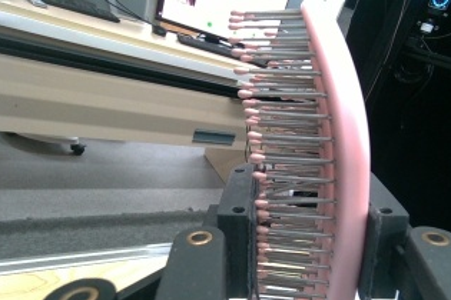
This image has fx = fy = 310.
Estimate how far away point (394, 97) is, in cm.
139.7
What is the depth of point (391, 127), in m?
1.463
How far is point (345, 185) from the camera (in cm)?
8.3
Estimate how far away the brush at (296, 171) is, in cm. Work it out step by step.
True size ≈ 3.5 cm
Endpoints: (254, 173), (368, 169)
Size in pixels = √((368 − 254)² + (173 − 169)²) = 114 px
Depth = focal length × true size / size in pixels = 310 × 3.5 / 114 = 9.5 cm
